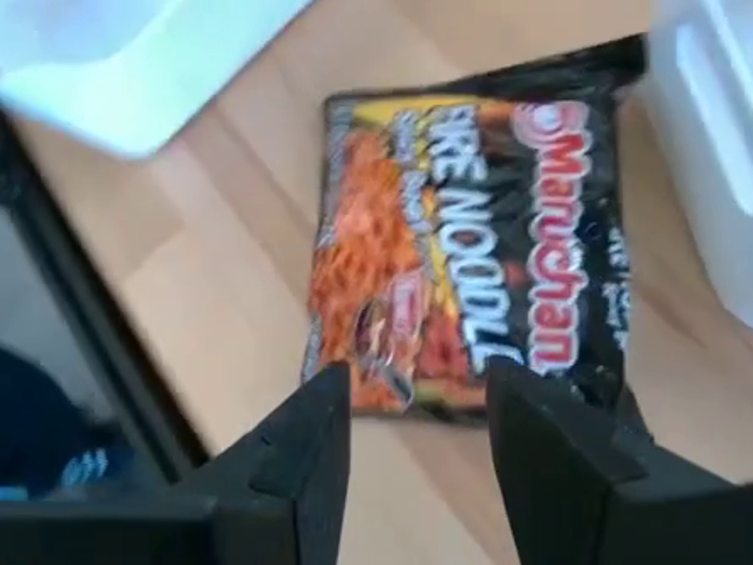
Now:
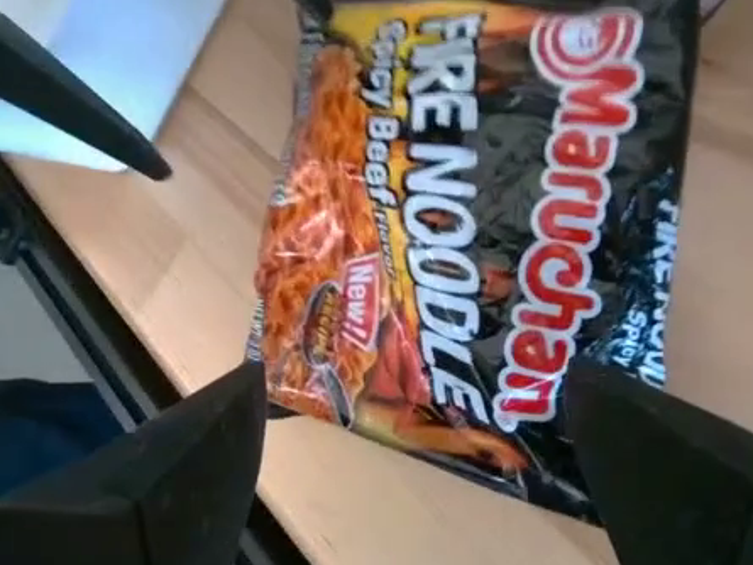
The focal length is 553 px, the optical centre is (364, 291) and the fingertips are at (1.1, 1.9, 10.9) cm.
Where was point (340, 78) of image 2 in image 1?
[370, 150]
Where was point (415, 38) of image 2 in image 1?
[426, 119]
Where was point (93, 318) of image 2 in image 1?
[83, 280]
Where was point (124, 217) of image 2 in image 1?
[125, 192]
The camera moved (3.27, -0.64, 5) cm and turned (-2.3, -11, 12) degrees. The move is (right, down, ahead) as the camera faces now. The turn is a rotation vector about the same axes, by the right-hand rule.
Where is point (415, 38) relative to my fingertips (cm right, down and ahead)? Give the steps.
In image 1: (426, 119)
Lens distortion: small
Without the rotation = (426, 119) rotated by (2.3, 11, -12) degrees = (496, 67)
Parallax in x = 496 - 415 = 81 px
Pixels from centre = 496 - 364 = 132 px
Depth = (focal length × move right - pixels from centre × move ahead) / parallax = (553 × 3.27 - 132 × 5) / 81 = (1808.31 - 660) / 81 = 1148.31 / 81 = 14.2 cm
Right of the camera = (x - centre x) × depth / focal length = (415 - 364) × 14.2 / 553 = 1.3 cm
Down from the camera = (y - centre y) × depth / focal length = (38 - 291) × 14.2 / 553 = -6.5 cm
From the fingertips = (right, down, depth) - fingertips = (1.3, -6.5, 14.2) - (1.1, 1.9, 10.9) = (0.2, -8.4, 3.3) cm
Would the fingertips close on that exact spot? no
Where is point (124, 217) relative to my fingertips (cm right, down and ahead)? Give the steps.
In image 1: (125, 192)
Lens distortion: small
Without the rotation = (125, 192) rotated by (2.3, 11, -12) degrees = (225, 214)
Parallax in x = 225 - 124 = 101 px
Pixels from centre = 225 - 364 = -139 px
Depth = (focal length × move right - pixels from centre × move ahead) / parallax = (553 × 3.27 - (-139) × 5) / 101 = (1808.31 - (-695)) / 101 = 2503.31 / 101 = 24.8 cm
Right of the camera = (x - centre x) × depth / focal length = (124 - 364) × 24.8 / 553 = -10.8 cm
Down from the camera = (y - centre y) × depth / focal length = (217 - 291) × 24.8 / 553 = -3.3 cm
From the fingertips = (right, down, depth) - fingertips = (-10.8, -3.3, 24.8) - (1.1, 1.9, 10.9) = (-11.9, -5.2, 13.9) cm
Would the fingertips close on that exact spot? no
